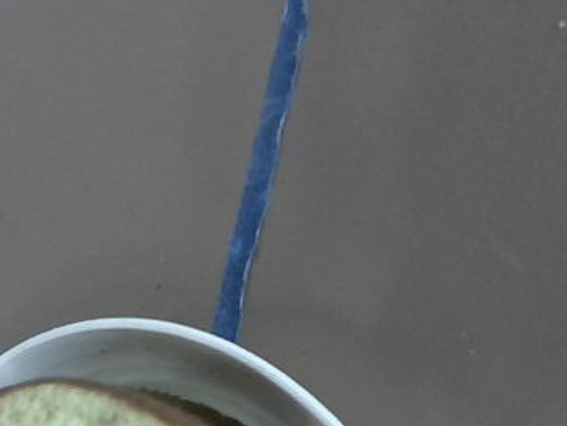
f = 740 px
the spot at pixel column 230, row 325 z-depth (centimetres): 23
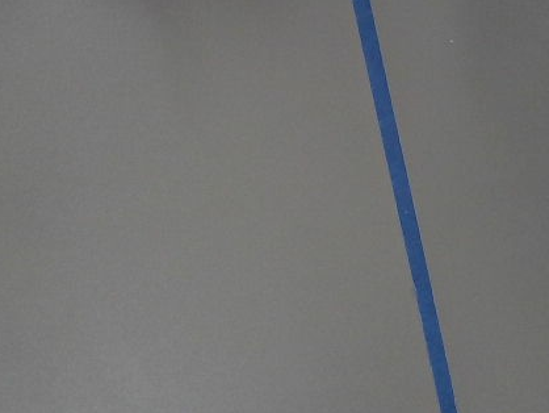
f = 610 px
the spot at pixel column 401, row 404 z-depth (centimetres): 37
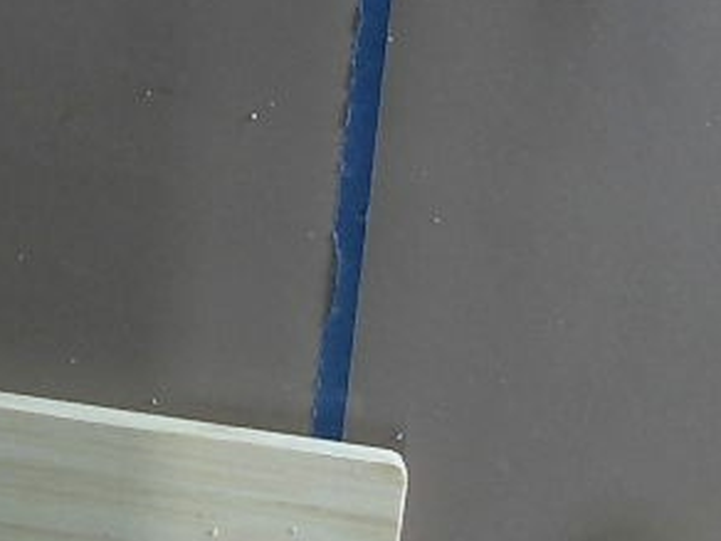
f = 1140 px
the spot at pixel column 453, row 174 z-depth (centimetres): 36
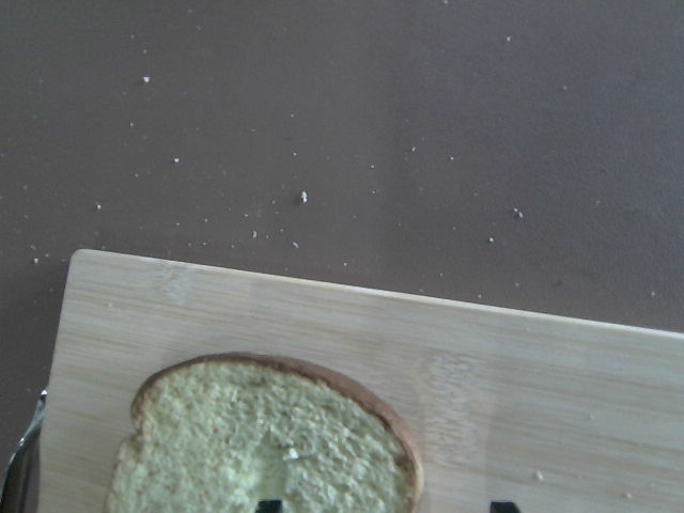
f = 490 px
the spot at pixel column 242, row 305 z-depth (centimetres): 19
